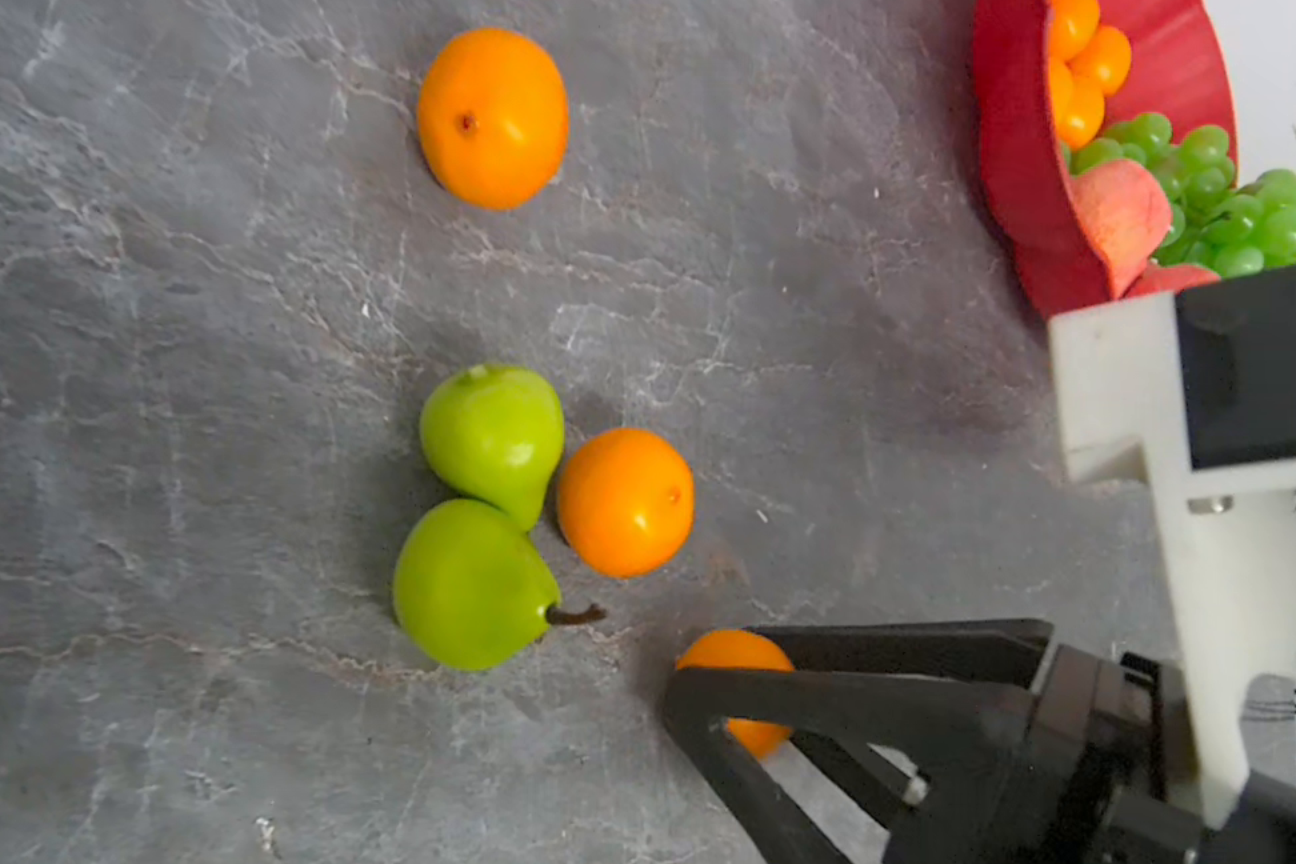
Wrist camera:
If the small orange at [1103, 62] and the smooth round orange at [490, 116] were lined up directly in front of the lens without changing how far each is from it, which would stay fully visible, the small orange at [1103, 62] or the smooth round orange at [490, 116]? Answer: the smooth round orange
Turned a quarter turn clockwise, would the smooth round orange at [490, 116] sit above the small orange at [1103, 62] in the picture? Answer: yes
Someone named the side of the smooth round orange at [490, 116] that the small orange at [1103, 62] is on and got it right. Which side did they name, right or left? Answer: right
